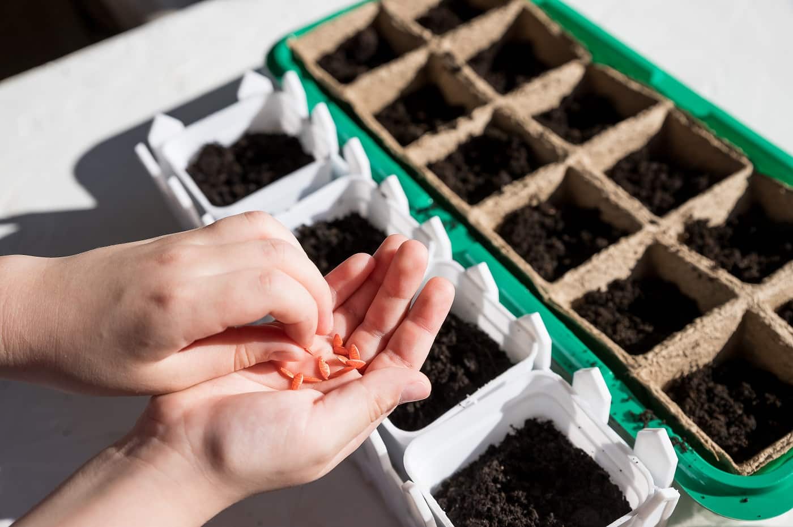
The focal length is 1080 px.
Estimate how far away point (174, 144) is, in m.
0.424
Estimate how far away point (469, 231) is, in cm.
39.7
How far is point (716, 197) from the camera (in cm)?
39.8
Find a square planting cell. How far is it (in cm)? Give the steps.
Position in the image: (650, 301)
Endpoints: (588, 321), (725, 287)
Size in pixels = sqrt((725 - 588)**2 + (321 - 287)**2) = 141 px
True size ~ 5.0 cm
Distance from the camera = focal length * true size / size in pixels = 1080 * 5.0 / 141 = 38.3 cm
